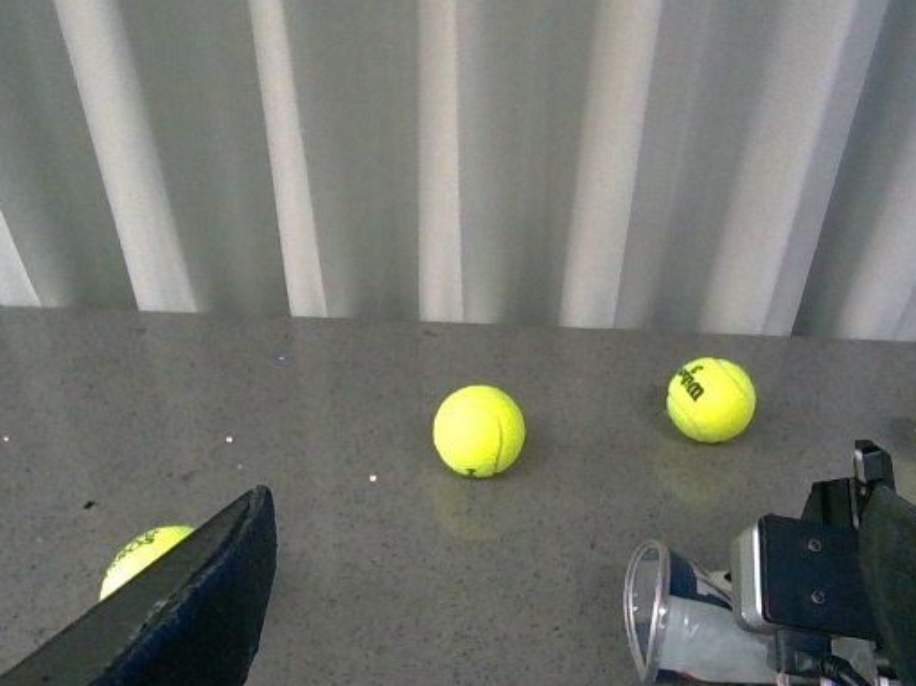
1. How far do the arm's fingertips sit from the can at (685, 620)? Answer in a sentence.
The can at (685, 620) is located 10 inches from the end effector's fingertips.
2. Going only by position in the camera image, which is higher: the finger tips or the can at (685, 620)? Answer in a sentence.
The finger tips are higher in the camera image.
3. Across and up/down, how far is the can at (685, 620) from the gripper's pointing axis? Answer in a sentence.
In the tool frame, pointing the fingers straight at the can at (685, 620) calls for a shift of 3 inches to the right and 7 inches down.
